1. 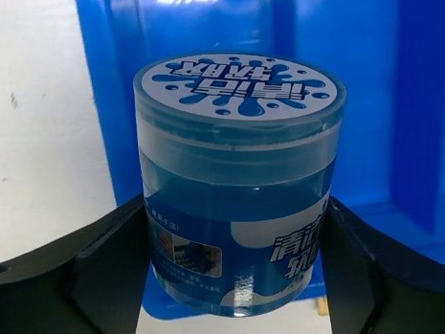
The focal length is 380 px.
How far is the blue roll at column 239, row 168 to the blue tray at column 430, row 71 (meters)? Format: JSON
{"answer_m": 0.176}
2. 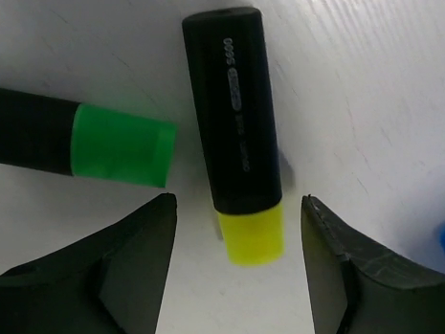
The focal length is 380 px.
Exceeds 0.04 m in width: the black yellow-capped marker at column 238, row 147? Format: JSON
{"answer": false}
